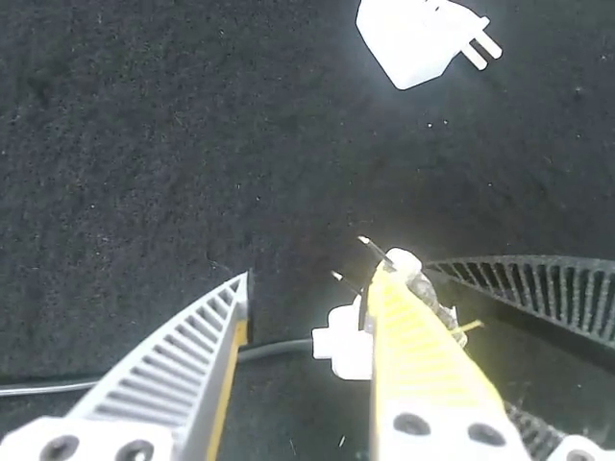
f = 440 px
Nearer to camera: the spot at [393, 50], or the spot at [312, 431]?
spot at [312, 431]
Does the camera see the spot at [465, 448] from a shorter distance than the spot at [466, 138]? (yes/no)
Yes.
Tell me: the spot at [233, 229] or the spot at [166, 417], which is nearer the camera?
spot at [166, 417]
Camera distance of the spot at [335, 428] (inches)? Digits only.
6.7
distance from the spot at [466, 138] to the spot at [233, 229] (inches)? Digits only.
4.9
